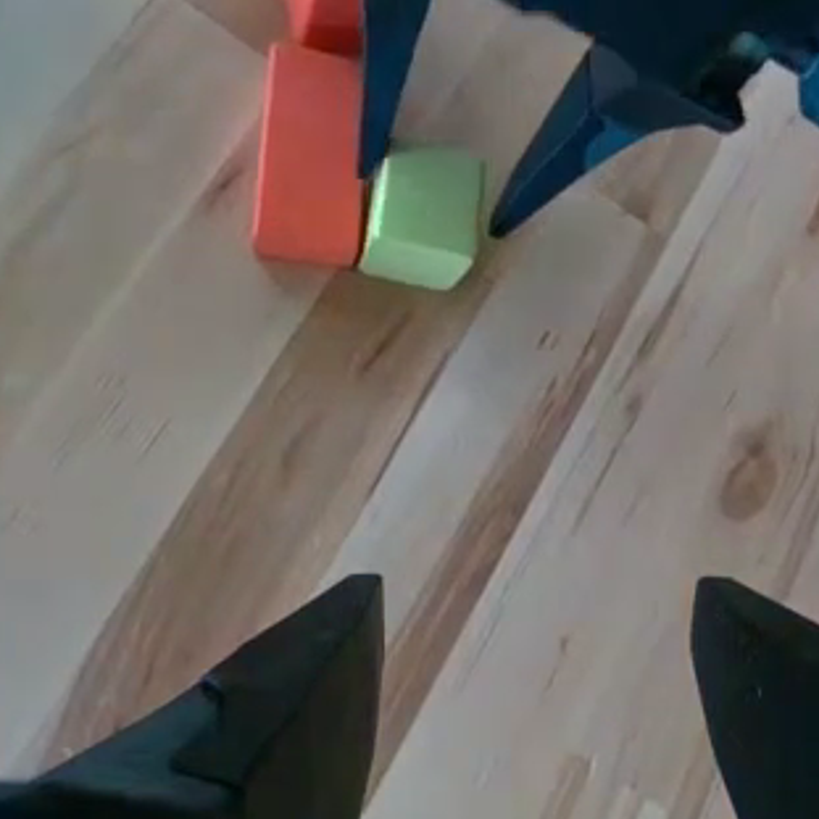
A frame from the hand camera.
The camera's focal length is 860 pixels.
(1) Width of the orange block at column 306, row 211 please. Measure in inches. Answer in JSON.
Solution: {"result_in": 1.0}
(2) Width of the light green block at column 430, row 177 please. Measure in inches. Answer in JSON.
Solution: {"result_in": 1.2}
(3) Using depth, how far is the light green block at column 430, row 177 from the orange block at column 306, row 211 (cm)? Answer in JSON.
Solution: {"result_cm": 3.6}
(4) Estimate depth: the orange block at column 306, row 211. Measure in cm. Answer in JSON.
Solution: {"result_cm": 24.1}
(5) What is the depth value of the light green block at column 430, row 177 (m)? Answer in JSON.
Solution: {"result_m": 0.239}
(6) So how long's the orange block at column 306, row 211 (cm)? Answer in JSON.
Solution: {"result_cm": 6.4}
